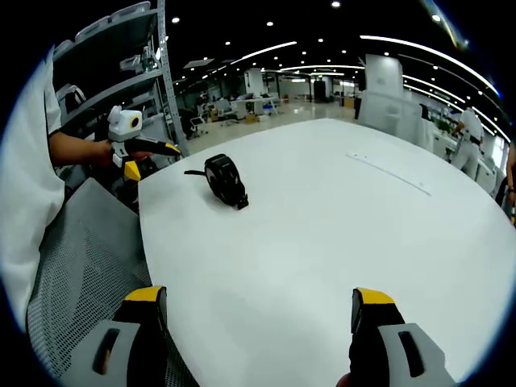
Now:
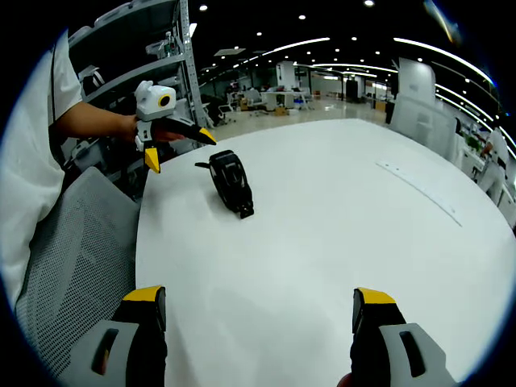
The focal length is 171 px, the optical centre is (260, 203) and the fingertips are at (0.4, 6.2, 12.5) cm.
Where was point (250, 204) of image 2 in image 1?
[244, 197]
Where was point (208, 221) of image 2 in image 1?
[209, 215]
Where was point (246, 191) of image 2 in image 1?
[239, 187]
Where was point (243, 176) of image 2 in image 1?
[237, 175]
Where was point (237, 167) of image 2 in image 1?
[232, 166]
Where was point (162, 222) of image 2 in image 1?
[164, 224]
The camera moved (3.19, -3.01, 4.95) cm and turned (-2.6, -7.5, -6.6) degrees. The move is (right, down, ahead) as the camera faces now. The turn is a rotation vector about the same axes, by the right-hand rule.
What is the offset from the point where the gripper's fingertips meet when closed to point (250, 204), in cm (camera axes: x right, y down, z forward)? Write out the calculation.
Match in image 1: (244, 197)
Lens distortion: small
Without the rotation = (244, 197) rotated by (2.6, 7.5, 6.6) degrees = (268, 189)
Shift in x = 268 - 250 = 18 px
Pixels from centre = 268 - 260 = 8 px
Depth = (focal length * move right - pixels from centre * move ahead) / shift = (171 * 3.19 - 8 * 4.95) / 18 = (545.49 - 39.6) / 18 = 505.89 / 18 = 28.1 cm
Right of the camera = (x - centre x) * depth / focal length = (250 - 260) * 28.1 / 171 = -1.6 cm
Down from the camera = (y - centre y) * depth / focal length = (204 - 203) * 28.1 / 171 = 0.2 cm
Offset = (right, down, depth) - fingertips = (-1.6, 0.2, 28.1) - (0.4, 6.2, 12.5) = (-2.0, -6.0, 15.6) cm
Between the fingers? no
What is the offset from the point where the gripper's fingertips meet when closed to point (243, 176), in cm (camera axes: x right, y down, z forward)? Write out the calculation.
Match in image 1: (237, 175)
Lens distortion: small
Without the rotation = (237, 175) rotated by (2.6, 7.5, 6.6) degrees = (263, 166)
Shift in x = 263 - 243 = 20 px
Pixels from centre = 263 - 260 = 3 px
Depth = (focal length * move right - pixels from centre * move ahead) / shift = (171 * 3.19 - 3 * 4.95) / 20 = (545.49 - 14.85) / 20 = 530.64 / 20 = 26.5 cm
Right of the camera = (x - centre x) * depth / focal length = (243 - 260) * 26.5 / 171 = -2.6 cm
Down from the camera = (y - centre y) * depth / focal length = (176 - 203) * 26.5 / 171 = -4.2 cm
Offset = (right, down, depth) - fingertips = (-2.6, -4.2, 26.5) - (0.4, 6.2, 12.5) = (-3.0, -10.4, 14.0) cm
Between the fingers? no
